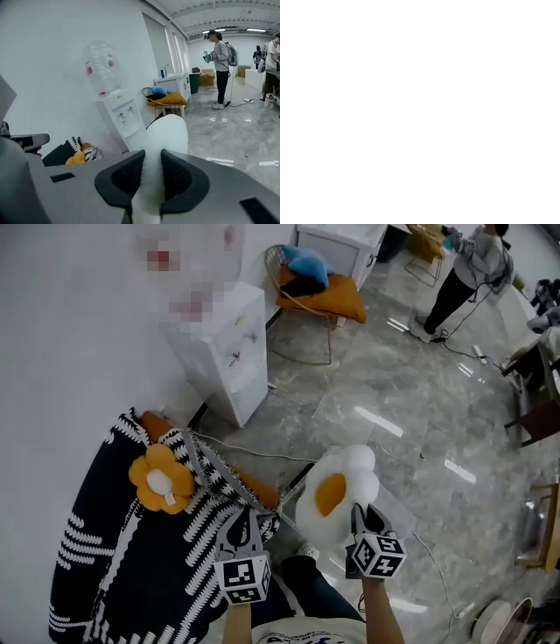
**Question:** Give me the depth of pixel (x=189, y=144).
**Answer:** I'd say 0.96 metres.

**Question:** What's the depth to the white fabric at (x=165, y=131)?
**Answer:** It's about 0.11 metres away.

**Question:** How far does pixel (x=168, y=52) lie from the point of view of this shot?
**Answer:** Close to 2.43 metres.

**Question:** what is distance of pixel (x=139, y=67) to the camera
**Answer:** It's about 1.27 metres away.

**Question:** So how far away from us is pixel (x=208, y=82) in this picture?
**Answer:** Looks like 2.64 metres.

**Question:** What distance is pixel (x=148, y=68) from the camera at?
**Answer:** 1.43 metres.

